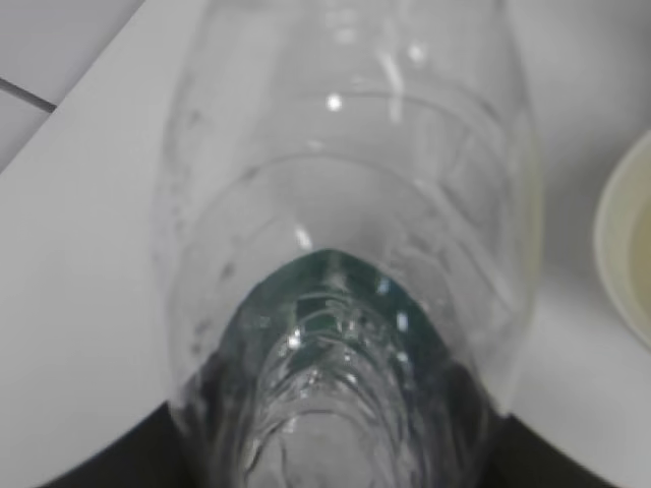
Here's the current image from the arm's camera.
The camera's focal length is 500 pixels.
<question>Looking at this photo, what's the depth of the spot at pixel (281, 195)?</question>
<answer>It's about 29.1 cm away.</answer>
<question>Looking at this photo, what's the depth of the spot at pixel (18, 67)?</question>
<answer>It's about 35.5 cm away.</answer>
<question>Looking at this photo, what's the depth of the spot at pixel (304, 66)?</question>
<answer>It's about 31.4 cm away.</answer>
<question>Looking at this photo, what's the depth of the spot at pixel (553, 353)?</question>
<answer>It's about 20.8 cm away.</answer>
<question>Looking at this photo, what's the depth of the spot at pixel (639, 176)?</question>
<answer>It's about 21.1 cm away.</answer>
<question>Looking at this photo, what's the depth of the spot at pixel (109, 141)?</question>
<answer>It's about 36.8 cm away.</answer>
